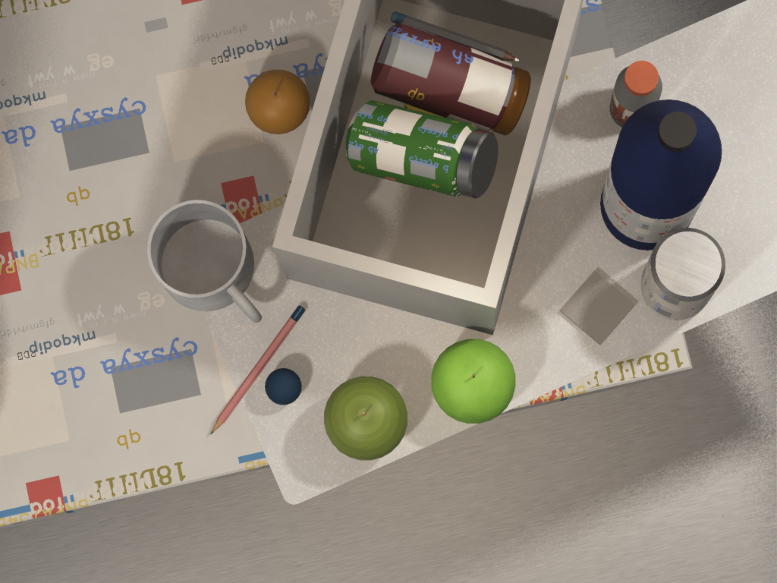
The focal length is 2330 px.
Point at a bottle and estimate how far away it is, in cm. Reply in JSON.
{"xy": [634, 90], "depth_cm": 207.8}
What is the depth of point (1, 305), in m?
2.19
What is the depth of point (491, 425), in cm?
284.4
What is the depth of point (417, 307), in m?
2.13
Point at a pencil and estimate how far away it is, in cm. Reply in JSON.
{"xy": [454, 36], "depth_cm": 208.1}
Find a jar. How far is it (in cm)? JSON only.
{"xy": [450, 79], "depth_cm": 204.8}
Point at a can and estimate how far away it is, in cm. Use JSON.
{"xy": [682, 273], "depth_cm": 204.7}
